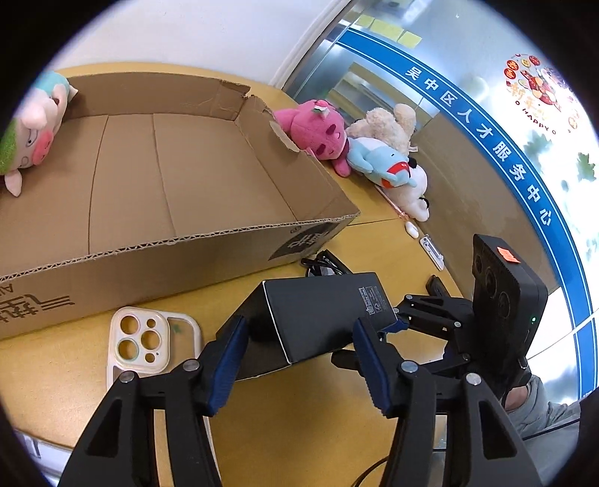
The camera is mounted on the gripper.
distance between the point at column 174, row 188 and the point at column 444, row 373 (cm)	30.7
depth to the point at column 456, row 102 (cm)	45.2
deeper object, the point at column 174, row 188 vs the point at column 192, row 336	point at column 174, row 188
